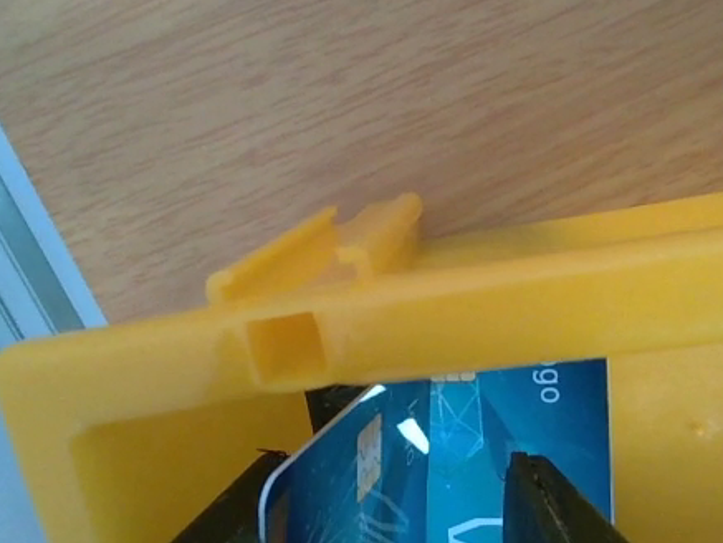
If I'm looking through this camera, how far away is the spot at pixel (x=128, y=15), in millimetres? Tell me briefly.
The distance between the lens and the spot at pixel (x=128, y=15) is 139 mm.
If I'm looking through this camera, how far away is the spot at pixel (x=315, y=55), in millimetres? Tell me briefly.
The distance between the lens and the spot at pixel (x=315, y=55) is 134 mm.
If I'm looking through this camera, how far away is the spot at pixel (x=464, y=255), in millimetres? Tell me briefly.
The distance between the lens and the spot at pixel (x=464, y=255) is 124 mm.
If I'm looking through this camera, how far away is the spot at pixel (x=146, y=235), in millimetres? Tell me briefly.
The distance between the lens and the spot at pixel (x=146, y=235) is 151 mm.
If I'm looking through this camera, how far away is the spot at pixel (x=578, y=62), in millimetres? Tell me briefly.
The distance between the lens and the spot at pixel (x=578, y=62) is 124 mm.
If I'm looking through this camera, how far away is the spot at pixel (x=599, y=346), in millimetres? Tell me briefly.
The distance between the lens and the spot at pixel (x=599, y=346) is 59 mm.
